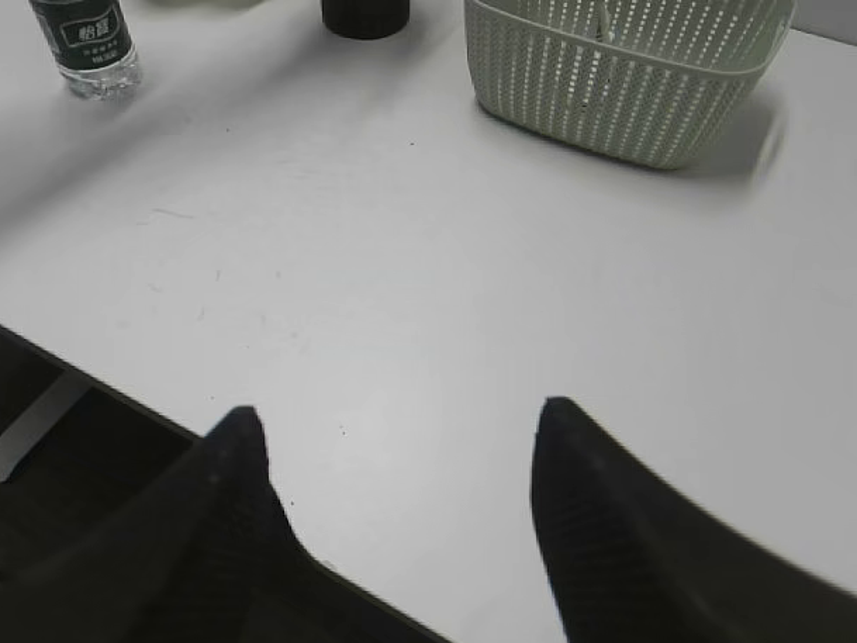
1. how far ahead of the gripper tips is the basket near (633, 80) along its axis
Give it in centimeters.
That'd be 35.3 centimetres.
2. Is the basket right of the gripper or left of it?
I'd say right.
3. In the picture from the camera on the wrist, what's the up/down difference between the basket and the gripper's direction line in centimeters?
I'd say 2.5 centimetres up.
